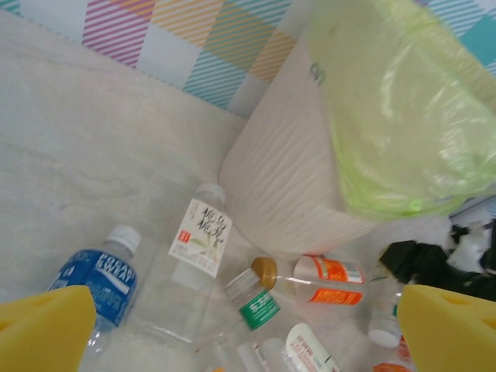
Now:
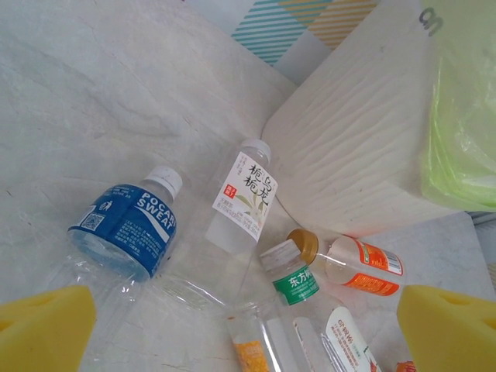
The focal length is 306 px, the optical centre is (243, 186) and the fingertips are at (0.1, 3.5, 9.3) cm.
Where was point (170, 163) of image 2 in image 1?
[133, 217]
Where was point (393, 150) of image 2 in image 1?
[317, 179]
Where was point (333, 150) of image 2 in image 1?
[272, 184]
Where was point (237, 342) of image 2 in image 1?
out of view
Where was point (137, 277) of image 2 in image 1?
[101, 329]
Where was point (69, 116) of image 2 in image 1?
[36, 195]
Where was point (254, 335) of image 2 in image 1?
[218, 363]
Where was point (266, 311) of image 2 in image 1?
[227, 340]
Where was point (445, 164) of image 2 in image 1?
[357, 187]
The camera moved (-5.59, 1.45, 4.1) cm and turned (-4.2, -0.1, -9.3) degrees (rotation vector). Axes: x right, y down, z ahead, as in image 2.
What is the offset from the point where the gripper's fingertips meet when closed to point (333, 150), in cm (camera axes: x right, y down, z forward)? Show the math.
Same point in image 1: (272, 184)
Lens distortion: small
Without the rotation = (272, 184) rotated by (4.2, 0.1, 9.3) degrees = (274, 166)
Shift in x = 274 - 333 = -59 px
Pixels from centre = 274 - 243 = 31 px
Depth = (focal length × move right - pixels from centre × move ahead) / shift = (306 × (-5.59) - 31 × 4.1) / (-59) = (-1710.54 - 127.1) / (-59) = -1837.64 / (-59) = 31.1 cm
Right of the camera = (x - centre x) × depth / focal length = (333 - 243) × 31.1 / 306 = 9.1 cm
Down from the camera = (y - centre y) × depth / focal length = (150 - 186) × 31.1 / 306 = -3.7 cm
From the fingertips = (right, down, depth) - fingertips = (9.1, -3.7, 31.1) - (0.1, 3.5, 9.3) = (9.0, -7.2, 21.8) cm
If I closed now, would that point be between the fingertips? no
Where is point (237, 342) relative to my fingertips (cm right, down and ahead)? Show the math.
Same point in image 1: out of view, so can't triangulate
Depth ≈ 25.3 cm
Right of the camera = (x - centre x) × depth / focal length = (237 - 243) × 25.3 / 306 = -0.5 cm
Down from the camera = (y - centre y) × depth / focal length = (342 - 186) × 25.3 / 306 = 12.9 cm
From the fingertips = (right, down, depth) - fingertips = (-0.5, 12.9, 25.3) - (0.1, 3.5, 9.3) = (-0.6, 9.4, 16.0) cm
If I closed now, would that point be between the fingertips? no
